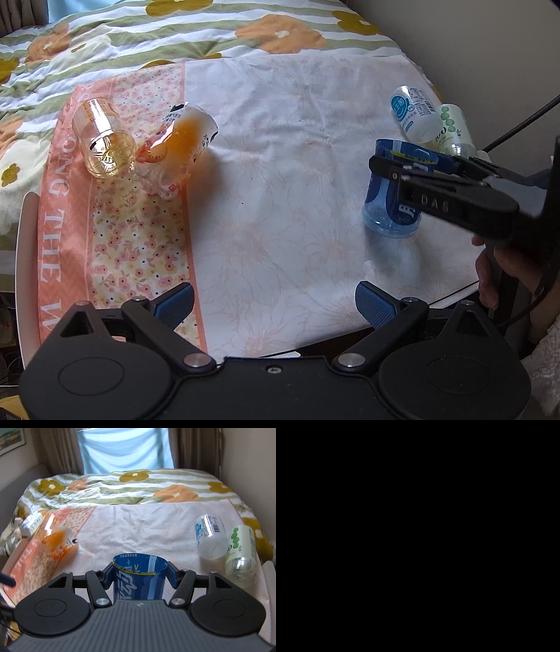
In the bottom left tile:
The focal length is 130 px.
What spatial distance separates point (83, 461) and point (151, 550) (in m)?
1.71

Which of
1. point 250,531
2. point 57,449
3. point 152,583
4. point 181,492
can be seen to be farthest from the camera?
point 57,449

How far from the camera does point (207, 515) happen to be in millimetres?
231

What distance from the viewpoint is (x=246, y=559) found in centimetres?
14.3

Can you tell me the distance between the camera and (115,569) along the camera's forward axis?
11.4 cm

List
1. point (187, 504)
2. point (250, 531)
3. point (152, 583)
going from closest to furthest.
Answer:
point (152, 583) < point (250, 531) < point (187, 504)

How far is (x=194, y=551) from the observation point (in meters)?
0.24

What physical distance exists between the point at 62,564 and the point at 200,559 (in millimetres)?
297

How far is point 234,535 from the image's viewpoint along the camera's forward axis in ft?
0.62

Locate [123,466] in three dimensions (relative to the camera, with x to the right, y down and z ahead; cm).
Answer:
(-20.6, -83.5, 142.2)

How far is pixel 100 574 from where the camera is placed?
10.3cm

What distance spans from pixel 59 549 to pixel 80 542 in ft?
0.20

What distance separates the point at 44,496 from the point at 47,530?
0.99 metres

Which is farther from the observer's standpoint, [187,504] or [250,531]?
[187,504]

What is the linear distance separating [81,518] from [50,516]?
0.349 ft

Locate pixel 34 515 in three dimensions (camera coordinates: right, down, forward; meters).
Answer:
(-0.714, -0.124, 0.649)

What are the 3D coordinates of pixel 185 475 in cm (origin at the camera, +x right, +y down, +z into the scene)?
(39.0, -49.6, 97.5)

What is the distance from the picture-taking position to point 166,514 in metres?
0.34

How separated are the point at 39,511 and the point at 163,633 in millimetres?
1172

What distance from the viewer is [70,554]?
274 millimetres

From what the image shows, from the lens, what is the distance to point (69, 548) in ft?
0.94

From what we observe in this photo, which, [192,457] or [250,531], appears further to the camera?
[192,457]

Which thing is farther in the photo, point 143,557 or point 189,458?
point 189,458
